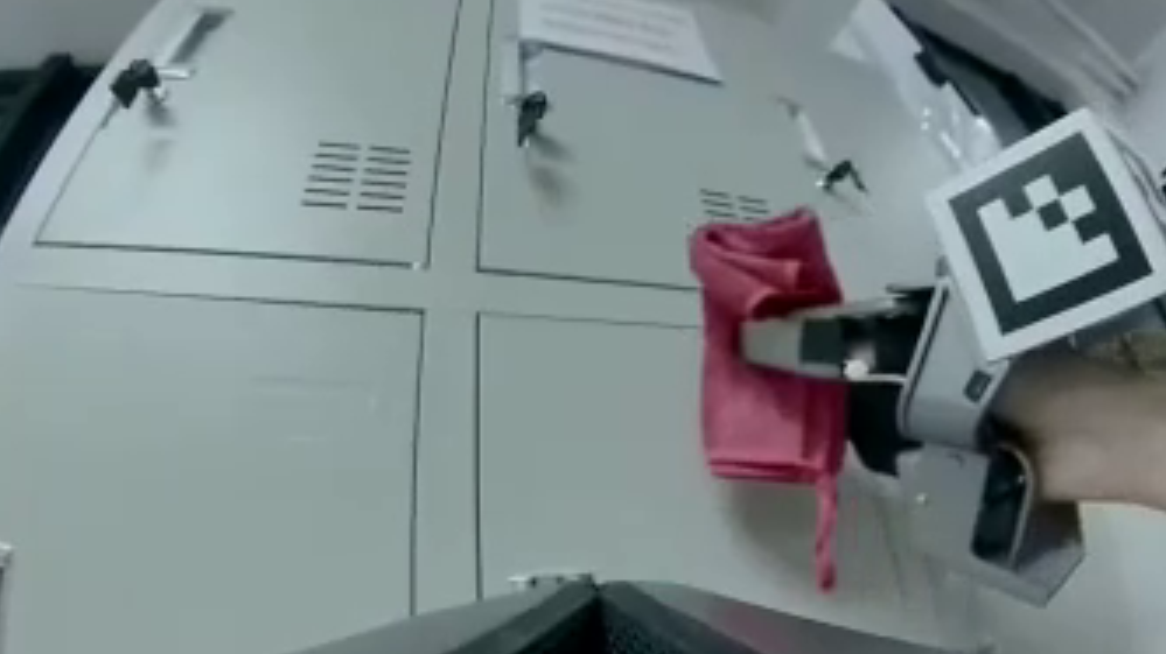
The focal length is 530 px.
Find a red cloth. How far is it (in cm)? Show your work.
Location: (768, 424)
Endpoints: (700, 407), (847, 398)
Size in the image = √((847 − 700)² + (407 − 398)²) = 147 px
Real size ≈ 7.4 cm
Depth = focal length × real size / size in the image = 530 × 7.4 / 147 = 26.7 cm
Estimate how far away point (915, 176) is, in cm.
55.4
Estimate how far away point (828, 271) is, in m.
0.25
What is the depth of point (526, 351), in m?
0.30
